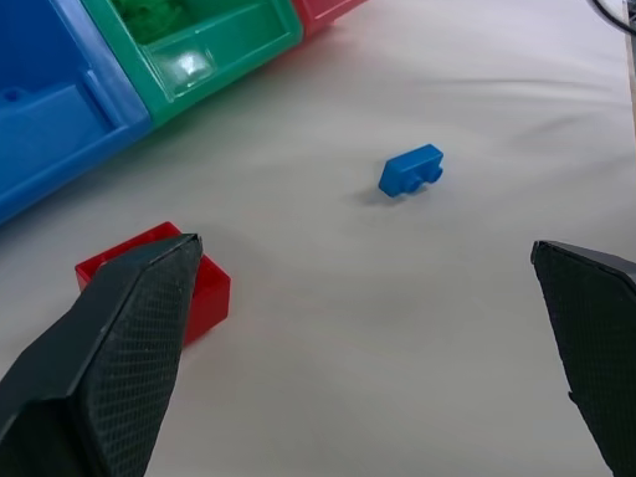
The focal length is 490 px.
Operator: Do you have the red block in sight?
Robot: Yes.
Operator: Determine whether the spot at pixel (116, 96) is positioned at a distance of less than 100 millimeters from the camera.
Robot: No.
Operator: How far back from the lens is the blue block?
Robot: Approximately 217 millimeters.
